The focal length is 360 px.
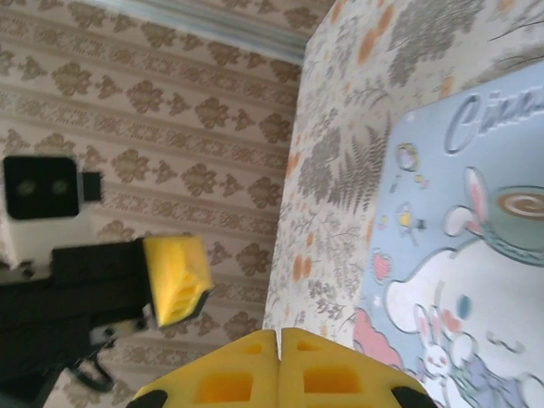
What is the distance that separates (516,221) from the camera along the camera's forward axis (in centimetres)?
11.0

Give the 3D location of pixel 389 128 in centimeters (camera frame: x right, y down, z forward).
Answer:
(11.2, -7.2, 34.5)

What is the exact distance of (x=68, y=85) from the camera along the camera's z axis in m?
0.687

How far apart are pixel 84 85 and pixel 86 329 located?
0.623 m

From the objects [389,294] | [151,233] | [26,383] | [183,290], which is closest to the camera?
[389,294]

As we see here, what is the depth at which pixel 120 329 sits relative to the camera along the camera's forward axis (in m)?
0.231

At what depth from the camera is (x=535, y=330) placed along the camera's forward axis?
0.098 metres

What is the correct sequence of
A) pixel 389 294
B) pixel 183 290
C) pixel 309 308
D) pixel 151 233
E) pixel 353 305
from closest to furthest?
pixel 389 294, pixel 183 290, pixel 353 305, pixel 309 308, pixel 151 233

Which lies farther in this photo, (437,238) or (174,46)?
(174,46)

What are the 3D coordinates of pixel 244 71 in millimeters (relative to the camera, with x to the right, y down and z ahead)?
(-58, -282, 774)

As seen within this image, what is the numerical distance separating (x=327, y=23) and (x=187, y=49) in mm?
301

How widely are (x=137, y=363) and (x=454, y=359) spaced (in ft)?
2.264

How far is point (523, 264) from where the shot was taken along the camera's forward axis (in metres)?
0.105

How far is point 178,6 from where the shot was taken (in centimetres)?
71.7

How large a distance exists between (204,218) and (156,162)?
14.5cm

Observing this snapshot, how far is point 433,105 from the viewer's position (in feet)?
0.528

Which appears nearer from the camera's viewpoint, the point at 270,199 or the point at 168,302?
the point at 168,302

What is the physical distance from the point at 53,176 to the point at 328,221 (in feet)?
1.005

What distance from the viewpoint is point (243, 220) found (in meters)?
0.751

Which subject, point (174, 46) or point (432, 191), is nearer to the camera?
point (432, 191)

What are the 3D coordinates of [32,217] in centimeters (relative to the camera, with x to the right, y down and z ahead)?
(-14.5, 0.8, 21.7)

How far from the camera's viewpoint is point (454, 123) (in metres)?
0.145

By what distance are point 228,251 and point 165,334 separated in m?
0.201
